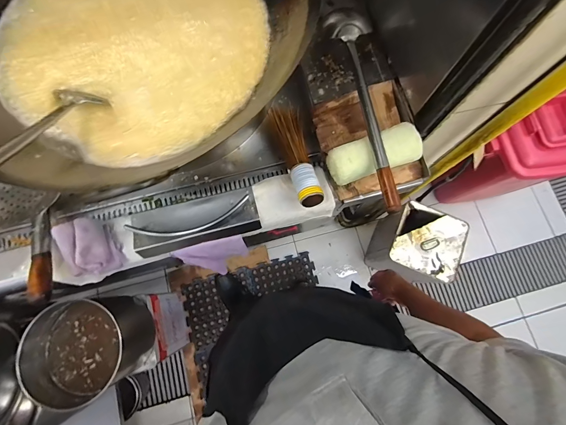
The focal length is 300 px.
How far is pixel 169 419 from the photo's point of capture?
54.28 inches

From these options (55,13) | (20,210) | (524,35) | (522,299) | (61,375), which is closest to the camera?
(524,35)

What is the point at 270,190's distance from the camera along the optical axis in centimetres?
64.3

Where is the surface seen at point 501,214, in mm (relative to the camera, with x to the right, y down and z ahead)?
(1050, 9, 1426)

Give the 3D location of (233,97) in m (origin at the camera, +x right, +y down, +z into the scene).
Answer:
(-0.089, -0.209, 0.547)

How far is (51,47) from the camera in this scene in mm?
559

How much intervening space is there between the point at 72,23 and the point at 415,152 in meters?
0.703

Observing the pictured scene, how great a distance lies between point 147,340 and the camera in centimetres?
99.9

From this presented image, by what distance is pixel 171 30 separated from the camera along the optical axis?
0.576 metres

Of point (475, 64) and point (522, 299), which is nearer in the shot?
point (475, 64)

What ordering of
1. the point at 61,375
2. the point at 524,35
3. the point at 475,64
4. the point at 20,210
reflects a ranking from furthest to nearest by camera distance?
the point at 61,375 > the point at 20,210 > the point at 475,64 > the point at 524,35

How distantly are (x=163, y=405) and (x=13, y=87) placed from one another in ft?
4.416

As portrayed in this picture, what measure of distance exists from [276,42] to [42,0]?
46.2 cm

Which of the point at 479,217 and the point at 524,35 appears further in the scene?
the point at 479,217

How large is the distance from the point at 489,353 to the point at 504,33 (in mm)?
399

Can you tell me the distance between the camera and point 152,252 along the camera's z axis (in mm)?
630

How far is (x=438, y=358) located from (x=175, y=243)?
1.731ft

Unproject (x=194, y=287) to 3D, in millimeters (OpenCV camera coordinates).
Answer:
(-393, 334, 1364)

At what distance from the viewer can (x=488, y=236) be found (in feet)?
4.697

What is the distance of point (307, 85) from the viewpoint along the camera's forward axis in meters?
0.702

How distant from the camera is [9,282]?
609 millimetres

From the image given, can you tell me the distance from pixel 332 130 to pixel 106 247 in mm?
528

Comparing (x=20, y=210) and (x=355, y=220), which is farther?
(x=355, y=220)
